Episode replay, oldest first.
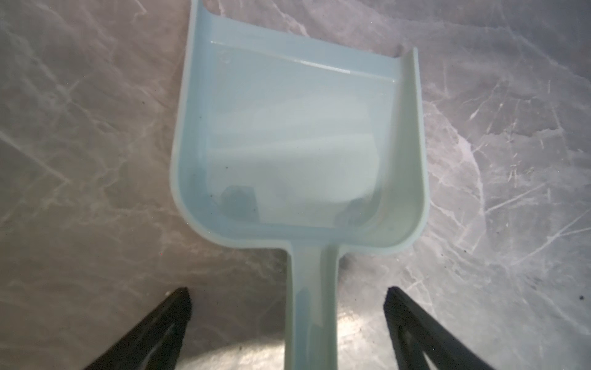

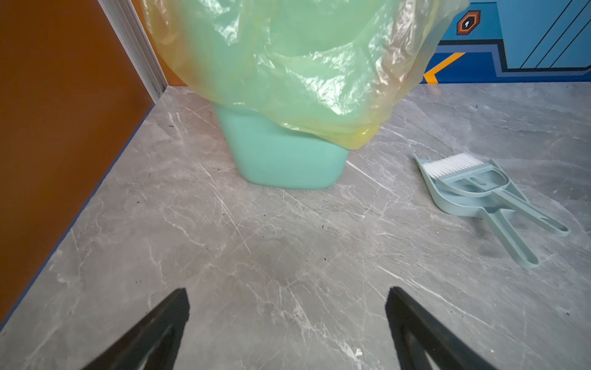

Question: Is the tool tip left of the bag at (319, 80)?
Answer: yes

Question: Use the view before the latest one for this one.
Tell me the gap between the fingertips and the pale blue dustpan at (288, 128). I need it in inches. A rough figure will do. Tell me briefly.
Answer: The fingertips are 3 in from the pale blue dustpan at (288, 128).

